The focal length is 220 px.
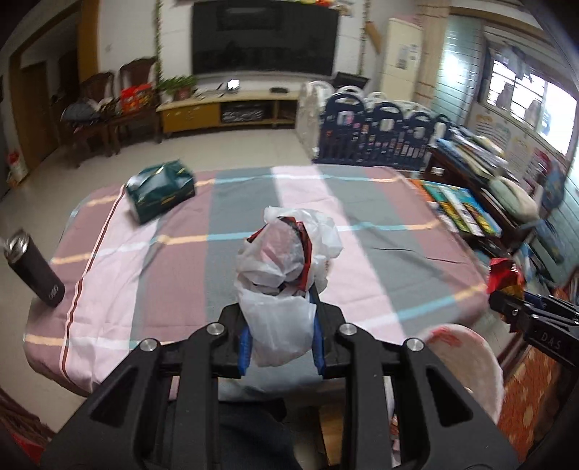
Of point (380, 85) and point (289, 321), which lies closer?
point (289, 321)

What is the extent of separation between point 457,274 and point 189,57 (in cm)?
283.0

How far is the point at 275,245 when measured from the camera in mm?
97

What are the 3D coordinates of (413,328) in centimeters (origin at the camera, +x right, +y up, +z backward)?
(21.0, -15.2, -28.0)

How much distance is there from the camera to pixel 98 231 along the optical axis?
38.8 cm

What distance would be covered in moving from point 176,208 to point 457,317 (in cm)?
61.2

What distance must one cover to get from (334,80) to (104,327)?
2.92 meters

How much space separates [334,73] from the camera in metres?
2.17

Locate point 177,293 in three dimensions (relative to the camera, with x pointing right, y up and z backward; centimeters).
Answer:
(-16.0, -9.5, -31.0)

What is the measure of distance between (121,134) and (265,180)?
2.61 meters

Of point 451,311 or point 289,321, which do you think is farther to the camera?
point 451,311

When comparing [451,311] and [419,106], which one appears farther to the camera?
[419,106]

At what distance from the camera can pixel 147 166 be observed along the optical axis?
1.62 meters

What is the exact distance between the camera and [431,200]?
1.700ft

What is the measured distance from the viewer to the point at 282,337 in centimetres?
8.2

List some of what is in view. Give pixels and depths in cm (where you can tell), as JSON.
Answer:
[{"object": "checked tablecloth", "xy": [380, 224], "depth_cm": 45.4}, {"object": "crumpled white plastic bag", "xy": [286, 253], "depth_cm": 9.6}, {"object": "red packet", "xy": [501, 275]}, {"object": "dark flask", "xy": [34, 269]}, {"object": "green tissue pack", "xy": [161, 192], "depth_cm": 41.6}]

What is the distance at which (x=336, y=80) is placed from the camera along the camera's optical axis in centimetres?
214.3

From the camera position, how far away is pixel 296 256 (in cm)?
9.6
